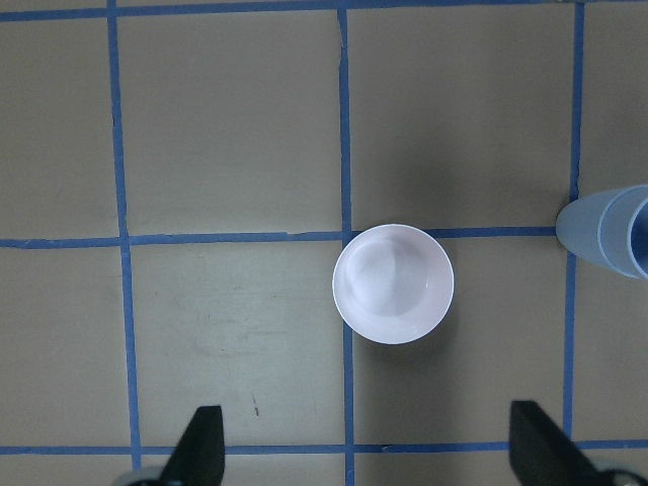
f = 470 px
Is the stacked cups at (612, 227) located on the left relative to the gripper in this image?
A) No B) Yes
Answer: A
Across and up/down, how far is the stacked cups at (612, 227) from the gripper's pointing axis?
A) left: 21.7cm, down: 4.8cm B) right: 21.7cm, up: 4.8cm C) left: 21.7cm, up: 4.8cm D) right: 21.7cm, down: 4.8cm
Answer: B
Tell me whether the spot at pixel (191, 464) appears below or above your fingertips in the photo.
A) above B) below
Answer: B
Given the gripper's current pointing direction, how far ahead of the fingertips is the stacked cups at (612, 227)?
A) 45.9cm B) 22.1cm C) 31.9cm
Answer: B
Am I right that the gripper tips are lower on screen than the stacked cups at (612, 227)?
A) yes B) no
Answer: A
